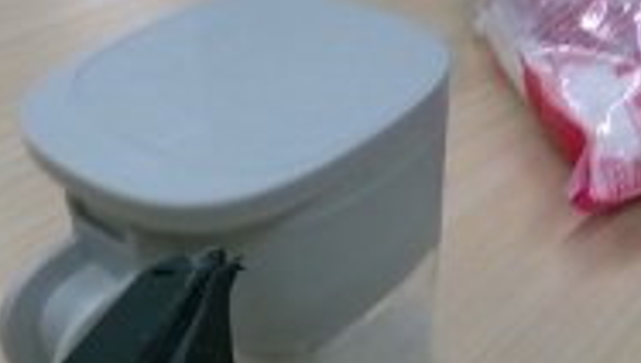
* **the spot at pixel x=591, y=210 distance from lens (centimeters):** 27.8
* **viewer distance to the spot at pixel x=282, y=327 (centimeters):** 15.6
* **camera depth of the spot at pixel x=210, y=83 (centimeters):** 16.5
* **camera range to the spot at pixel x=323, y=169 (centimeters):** 14.1
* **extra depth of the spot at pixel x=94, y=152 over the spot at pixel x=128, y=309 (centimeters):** 6.4
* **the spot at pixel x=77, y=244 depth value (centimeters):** 15.9
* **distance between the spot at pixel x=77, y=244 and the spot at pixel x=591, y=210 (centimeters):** 19.5
